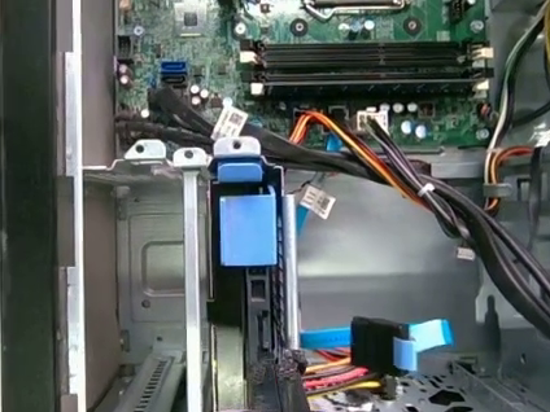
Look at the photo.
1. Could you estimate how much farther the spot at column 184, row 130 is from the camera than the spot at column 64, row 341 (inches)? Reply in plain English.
I'd say 3.9 inches.
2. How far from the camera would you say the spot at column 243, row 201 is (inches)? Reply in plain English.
The camera is 7.5 inches from the spot at column 243, row 201.
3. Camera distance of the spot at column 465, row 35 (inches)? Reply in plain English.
Roughly 13.5 inches from the viewpoint.
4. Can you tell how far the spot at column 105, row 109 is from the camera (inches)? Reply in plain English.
Depth: 11.4 inches.
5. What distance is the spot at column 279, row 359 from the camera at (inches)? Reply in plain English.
7.3 inches.
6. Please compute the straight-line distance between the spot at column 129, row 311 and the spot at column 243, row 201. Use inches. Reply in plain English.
Just about 7.3 inches.
